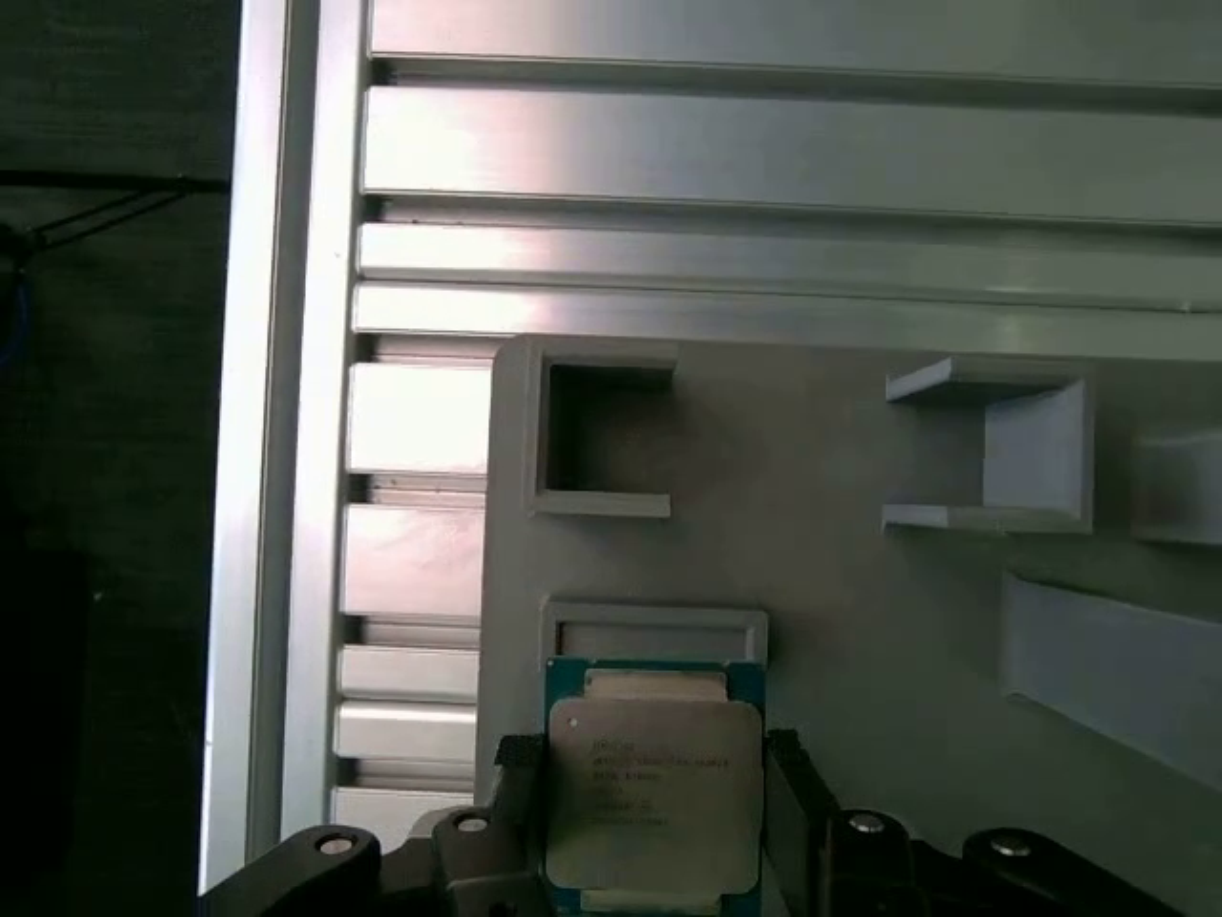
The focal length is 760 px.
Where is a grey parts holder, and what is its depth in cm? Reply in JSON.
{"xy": [1033, 405], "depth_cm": 18.2}
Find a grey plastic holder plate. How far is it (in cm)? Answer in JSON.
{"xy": [778, 449], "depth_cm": 20.6}
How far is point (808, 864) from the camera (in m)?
0.115
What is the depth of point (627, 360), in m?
0.172
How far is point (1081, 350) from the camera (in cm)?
21.3
